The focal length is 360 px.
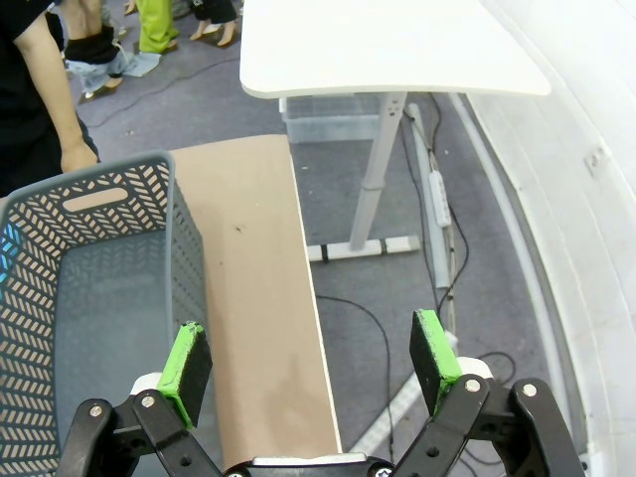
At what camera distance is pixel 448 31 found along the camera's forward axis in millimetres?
637

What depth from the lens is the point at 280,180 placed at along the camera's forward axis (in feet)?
1.543

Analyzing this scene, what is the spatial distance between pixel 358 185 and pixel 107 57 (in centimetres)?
136.4

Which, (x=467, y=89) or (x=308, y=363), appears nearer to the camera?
(x=308, y=363)

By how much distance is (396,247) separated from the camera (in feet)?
3.859

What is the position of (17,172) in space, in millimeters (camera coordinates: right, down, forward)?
(-625, -148, 539)

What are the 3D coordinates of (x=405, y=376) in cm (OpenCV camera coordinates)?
(24.7, 38.7, 99.8)

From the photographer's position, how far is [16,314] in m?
0.287

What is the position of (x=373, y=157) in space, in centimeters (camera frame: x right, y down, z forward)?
(11.8, -20.2, 81.6)

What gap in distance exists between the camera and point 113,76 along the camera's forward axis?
1.539 m

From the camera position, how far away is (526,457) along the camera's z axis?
0.075 metres

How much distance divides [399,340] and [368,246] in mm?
318

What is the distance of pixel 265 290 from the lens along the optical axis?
0.399 m

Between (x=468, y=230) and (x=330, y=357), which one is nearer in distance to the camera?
(x=330, y=357)

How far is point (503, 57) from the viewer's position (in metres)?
0.598

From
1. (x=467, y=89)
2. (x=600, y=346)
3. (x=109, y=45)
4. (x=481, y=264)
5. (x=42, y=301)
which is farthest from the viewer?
(x=109, y=45)

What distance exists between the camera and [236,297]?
0.392 m

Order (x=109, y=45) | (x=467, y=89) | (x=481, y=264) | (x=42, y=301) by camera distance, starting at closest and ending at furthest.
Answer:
(x=42, y=301) → (x=467, y=89) → (x=481, y=264) → (x=109, y=45)

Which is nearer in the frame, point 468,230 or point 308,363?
point 308,363

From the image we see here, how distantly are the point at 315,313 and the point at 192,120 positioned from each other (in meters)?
1.339

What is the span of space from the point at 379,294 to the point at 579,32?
3.467 feet

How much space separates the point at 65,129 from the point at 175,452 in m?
0.710

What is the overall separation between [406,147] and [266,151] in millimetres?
1069
